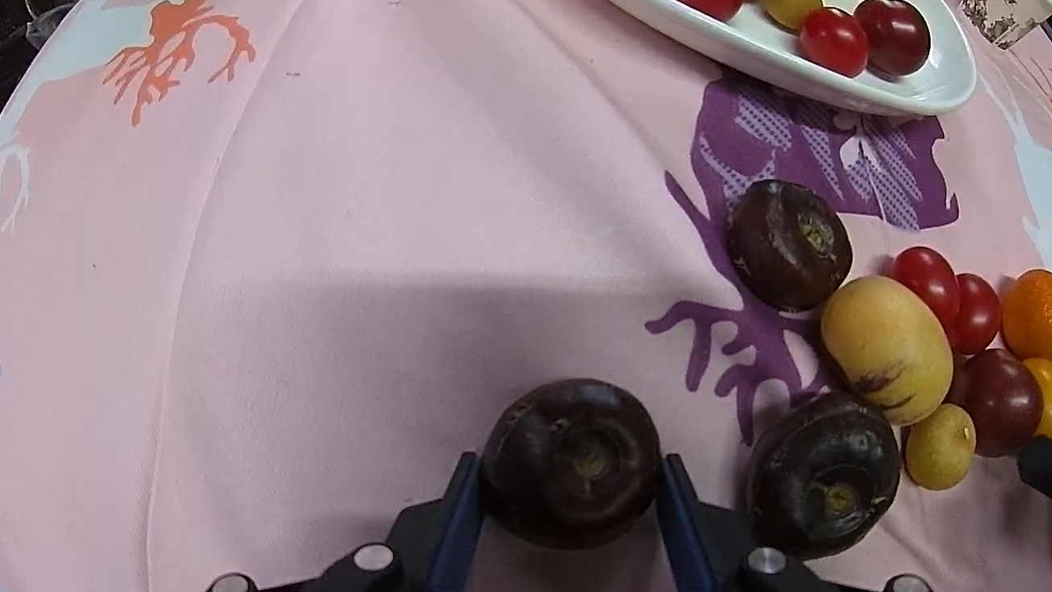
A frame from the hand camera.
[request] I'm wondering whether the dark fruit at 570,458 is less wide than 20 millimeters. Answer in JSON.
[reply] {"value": false}
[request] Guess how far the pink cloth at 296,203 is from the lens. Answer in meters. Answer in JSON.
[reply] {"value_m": 0.134}
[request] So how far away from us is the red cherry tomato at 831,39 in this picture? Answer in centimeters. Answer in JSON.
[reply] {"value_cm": 15.4}
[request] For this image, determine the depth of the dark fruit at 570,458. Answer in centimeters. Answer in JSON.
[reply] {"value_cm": 10.7}
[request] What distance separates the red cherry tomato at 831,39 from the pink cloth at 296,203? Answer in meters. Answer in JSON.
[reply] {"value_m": 0.208}
